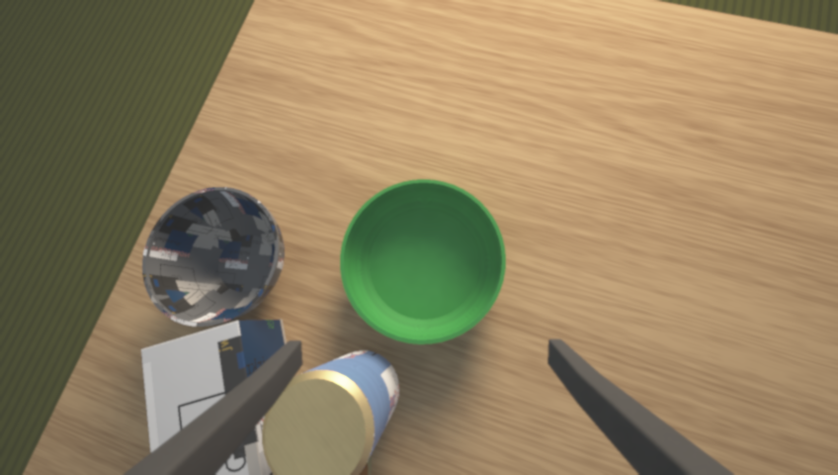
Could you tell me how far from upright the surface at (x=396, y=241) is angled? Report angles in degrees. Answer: 90
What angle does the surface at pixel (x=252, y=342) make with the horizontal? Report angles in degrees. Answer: 90
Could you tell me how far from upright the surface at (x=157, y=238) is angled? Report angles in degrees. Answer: 8
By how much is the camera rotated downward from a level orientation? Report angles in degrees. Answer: 77
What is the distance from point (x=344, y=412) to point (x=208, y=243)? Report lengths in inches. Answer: 9
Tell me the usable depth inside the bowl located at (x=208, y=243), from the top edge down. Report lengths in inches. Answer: 2
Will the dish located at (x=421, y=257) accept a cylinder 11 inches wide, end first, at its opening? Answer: no
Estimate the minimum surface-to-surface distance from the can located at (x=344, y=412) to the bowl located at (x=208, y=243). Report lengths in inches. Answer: 3
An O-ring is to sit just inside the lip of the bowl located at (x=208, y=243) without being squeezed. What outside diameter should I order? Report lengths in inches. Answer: 4
